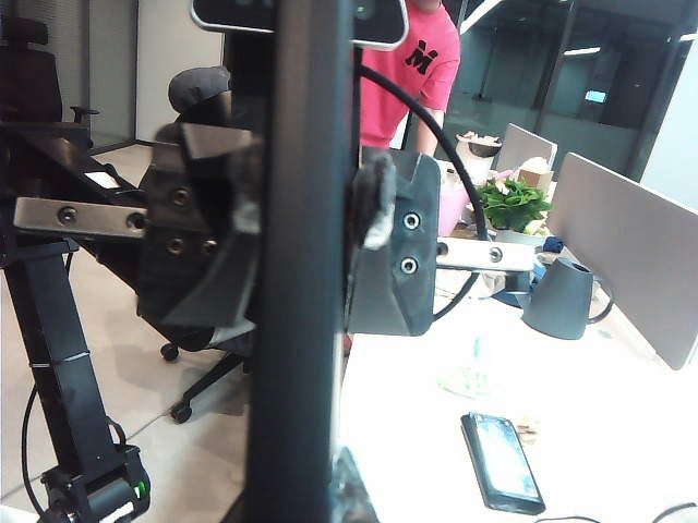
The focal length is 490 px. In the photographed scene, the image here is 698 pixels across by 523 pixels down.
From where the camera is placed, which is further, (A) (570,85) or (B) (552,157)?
(A) (570,85)

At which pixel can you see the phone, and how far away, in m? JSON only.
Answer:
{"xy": [505, 462], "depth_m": 0.727}

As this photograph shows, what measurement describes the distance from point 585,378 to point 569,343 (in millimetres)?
153

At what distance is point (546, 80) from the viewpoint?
194.92 inches

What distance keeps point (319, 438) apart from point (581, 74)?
565.1 cm

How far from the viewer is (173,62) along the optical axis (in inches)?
201.62

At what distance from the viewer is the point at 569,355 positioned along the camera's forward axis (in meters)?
1.126

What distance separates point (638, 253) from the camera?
4.394 feet

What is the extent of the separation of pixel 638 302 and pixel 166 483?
147.2 cm

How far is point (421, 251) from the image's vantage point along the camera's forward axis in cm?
15.6

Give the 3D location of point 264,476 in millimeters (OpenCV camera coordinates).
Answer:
(-15, 35, 80)

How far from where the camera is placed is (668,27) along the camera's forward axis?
185.37 inches

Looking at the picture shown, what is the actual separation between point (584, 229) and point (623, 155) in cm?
396.4

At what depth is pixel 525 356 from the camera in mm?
1081

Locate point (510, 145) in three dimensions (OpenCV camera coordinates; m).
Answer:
(0.954, -0.702, 3.050)

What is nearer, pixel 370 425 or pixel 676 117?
pixel 370 425

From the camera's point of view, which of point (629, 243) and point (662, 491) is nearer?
point (662, 491)

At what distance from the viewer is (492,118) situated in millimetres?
5110
